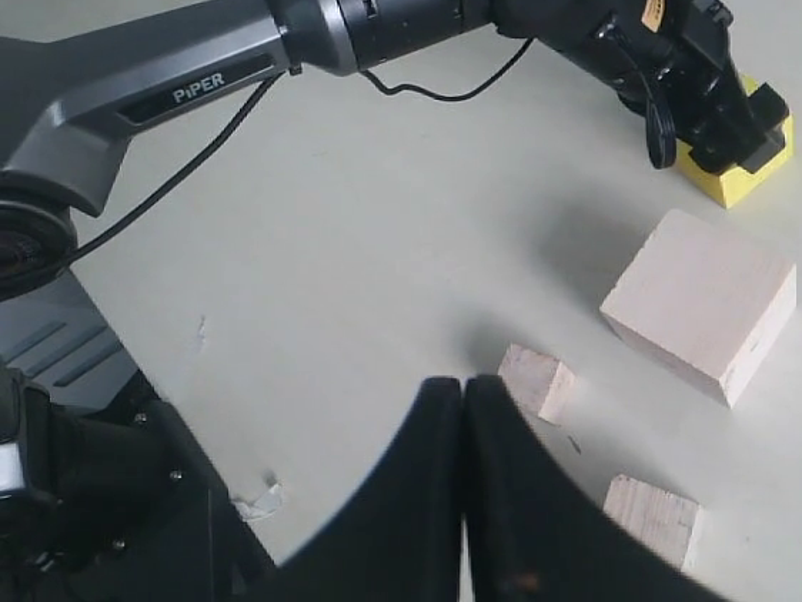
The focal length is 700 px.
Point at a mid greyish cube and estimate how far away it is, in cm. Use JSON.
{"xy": [654, 518], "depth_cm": 40.4}
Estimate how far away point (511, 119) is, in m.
0.627
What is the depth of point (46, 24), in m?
1.046
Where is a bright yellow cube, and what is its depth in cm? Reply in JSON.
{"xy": [744, 171], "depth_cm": 47.7}
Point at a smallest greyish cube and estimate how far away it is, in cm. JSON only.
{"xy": [537, 380], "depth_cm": 47.6}
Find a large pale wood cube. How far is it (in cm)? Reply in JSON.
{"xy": [698, 303], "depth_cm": 41.0}
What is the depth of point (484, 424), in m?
0.098
